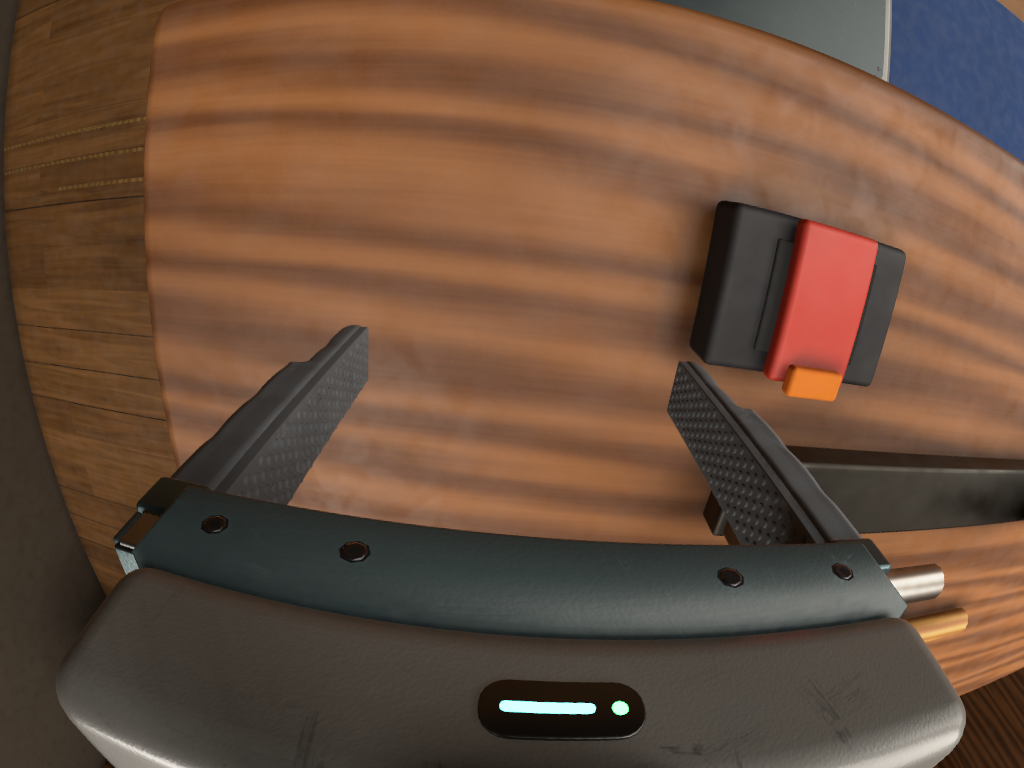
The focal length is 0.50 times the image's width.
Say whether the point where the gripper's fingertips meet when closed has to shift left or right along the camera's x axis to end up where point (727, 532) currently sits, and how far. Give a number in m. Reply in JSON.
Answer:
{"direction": "right", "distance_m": 0.152}

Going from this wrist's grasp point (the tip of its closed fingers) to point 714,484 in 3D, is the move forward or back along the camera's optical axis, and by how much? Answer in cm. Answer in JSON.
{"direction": "back", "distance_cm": 5.1}

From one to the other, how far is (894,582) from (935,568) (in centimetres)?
4.9

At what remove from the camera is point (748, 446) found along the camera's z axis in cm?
13.9

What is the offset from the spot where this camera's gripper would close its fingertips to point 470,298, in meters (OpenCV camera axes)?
(-0.030, -0.047, 0.105)

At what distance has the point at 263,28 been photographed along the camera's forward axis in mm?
241

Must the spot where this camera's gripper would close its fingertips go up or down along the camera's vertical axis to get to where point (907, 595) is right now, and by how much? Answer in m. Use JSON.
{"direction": "down", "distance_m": 0.141}

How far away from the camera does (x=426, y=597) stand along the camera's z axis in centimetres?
6.4

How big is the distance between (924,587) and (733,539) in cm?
14.6

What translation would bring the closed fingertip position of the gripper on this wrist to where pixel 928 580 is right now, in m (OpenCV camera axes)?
(0.271, 0.136, 0.030)

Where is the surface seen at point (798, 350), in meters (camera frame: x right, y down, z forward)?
(0.173, -0.020, 0.273)

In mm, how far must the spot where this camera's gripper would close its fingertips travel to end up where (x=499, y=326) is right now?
116

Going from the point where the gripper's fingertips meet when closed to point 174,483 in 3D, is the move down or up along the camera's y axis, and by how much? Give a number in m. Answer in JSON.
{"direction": "down", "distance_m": 0.027}

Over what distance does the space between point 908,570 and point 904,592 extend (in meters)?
0.017

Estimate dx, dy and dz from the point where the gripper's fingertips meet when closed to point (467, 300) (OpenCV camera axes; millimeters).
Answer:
(-32, -46, 105)

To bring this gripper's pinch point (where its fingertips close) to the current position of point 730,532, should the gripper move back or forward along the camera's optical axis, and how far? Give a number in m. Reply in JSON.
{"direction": "forward", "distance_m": 0.123}

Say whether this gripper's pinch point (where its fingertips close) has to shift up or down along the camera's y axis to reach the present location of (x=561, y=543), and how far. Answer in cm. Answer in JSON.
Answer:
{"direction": "down", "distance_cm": 3.1}

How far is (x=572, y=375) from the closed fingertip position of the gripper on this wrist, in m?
0.129

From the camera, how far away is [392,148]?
276mm

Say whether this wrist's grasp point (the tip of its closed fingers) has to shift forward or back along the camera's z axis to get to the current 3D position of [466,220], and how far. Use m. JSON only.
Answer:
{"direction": "forward", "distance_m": 0.086}
